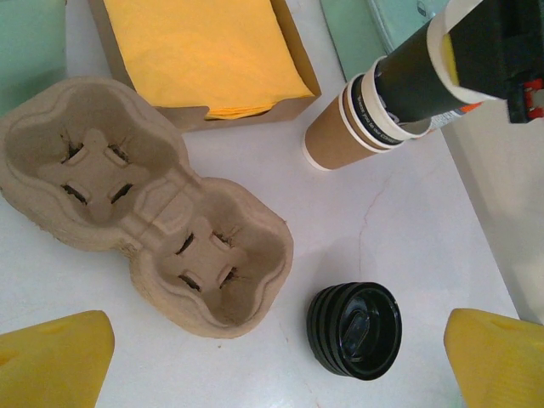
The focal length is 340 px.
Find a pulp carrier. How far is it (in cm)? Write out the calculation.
Location: (153, 212)
Edges: (18, 107), (273, 300)
Span in pixels = sqrt((273 - 18)^2 + (300 - 107)^2) = 320 px
Actual span: about 21.0 cm
Distance = focal length * actual span / span in pixels = 340 * 21.0 / 320 = 22.3 cm
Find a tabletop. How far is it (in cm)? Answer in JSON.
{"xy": [391, 229], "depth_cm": 46.4}
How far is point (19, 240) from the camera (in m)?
0.252
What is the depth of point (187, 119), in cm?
31.5
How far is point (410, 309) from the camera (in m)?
0.438
